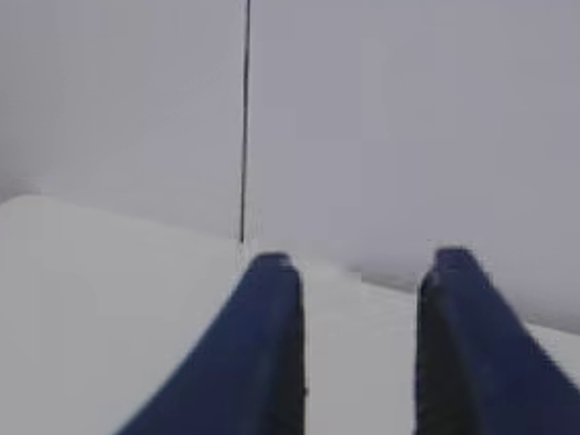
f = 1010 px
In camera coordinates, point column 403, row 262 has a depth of 1.034 meters.
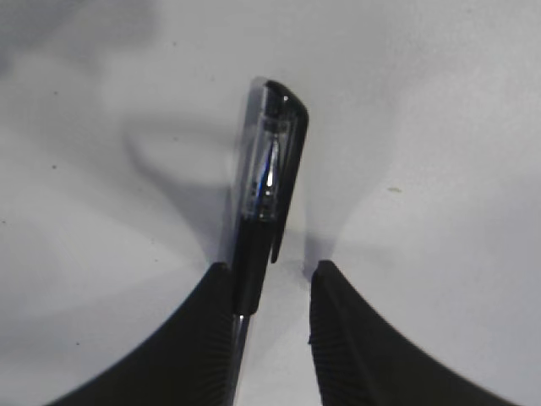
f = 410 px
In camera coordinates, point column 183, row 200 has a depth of 0.121 meters.
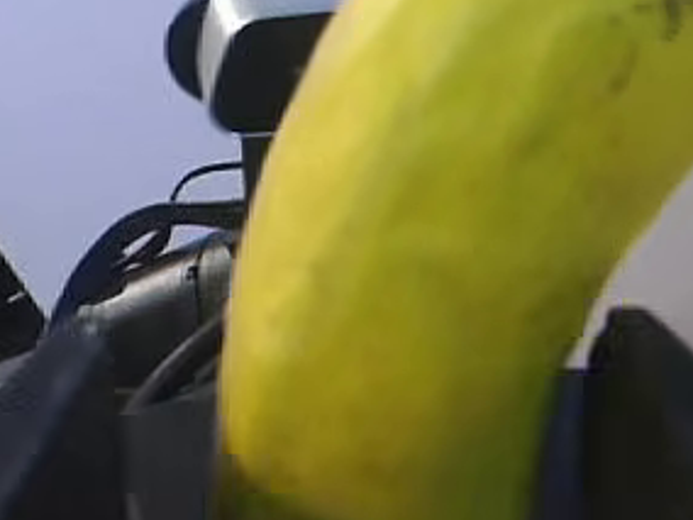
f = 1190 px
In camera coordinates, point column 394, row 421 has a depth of 0.107 meters.
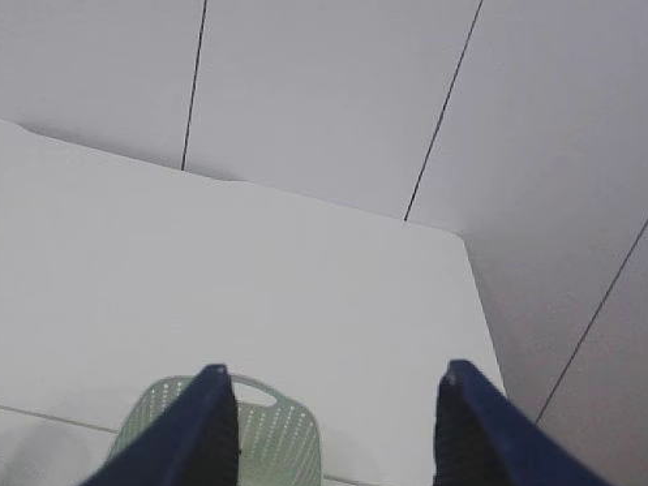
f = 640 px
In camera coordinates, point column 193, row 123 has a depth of 1.054 meters.
